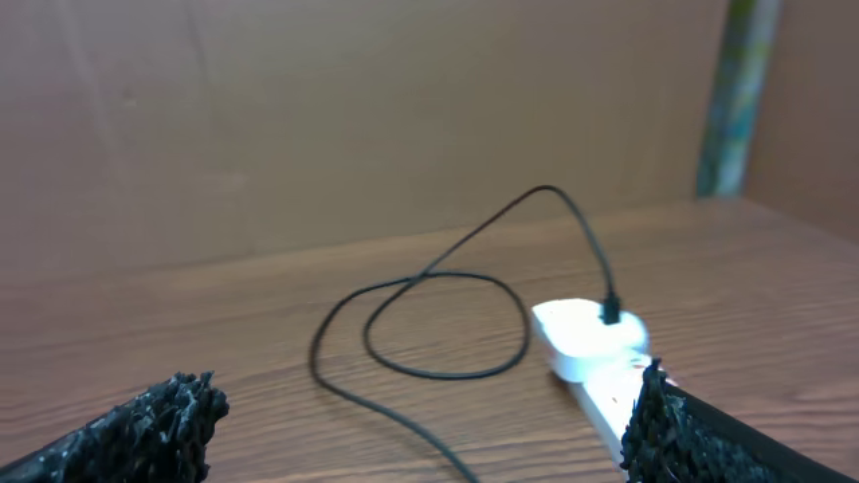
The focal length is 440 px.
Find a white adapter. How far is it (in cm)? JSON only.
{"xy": [597, 356], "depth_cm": 30.2}
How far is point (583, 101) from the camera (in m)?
0.597
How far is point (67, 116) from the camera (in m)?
0.534
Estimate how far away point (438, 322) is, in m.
0.436
